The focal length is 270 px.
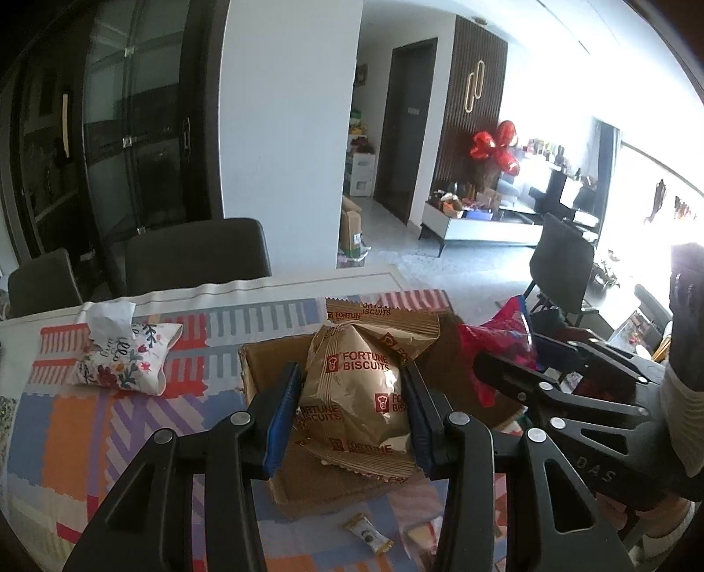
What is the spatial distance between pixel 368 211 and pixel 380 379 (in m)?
3.162

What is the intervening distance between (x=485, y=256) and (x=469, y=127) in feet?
4.194

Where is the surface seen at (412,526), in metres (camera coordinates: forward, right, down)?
(0.224, 0.074, 0.263)

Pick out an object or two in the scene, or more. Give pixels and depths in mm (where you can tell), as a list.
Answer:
- bright patterned cloth (88, 423)
- floral tissue pack (123, 357): 292 mm
- red packet (497, 348): 141 mm
- open cardboard box (264, 365): 252 mm

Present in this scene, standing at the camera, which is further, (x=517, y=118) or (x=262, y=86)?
(x=517, y=118)

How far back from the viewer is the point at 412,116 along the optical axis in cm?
239.0

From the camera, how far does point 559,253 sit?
104.0 centimetres

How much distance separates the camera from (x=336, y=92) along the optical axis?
3.175ft

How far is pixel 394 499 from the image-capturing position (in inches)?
9.97

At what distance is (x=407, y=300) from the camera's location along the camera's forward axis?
55.4 cm

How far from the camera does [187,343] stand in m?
0.406

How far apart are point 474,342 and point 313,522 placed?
0.264 metres

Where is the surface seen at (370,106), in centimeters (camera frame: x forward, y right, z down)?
(303.5, 30.3, -264.8)

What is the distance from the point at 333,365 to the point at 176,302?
0.513 m

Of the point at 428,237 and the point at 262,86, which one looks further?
the point at 428,237

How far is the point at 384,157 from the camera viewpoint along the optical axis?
3.092 meters

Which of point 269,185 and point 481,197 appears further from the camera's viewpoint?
point 481,197

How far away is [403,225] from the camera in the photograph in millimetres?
2813
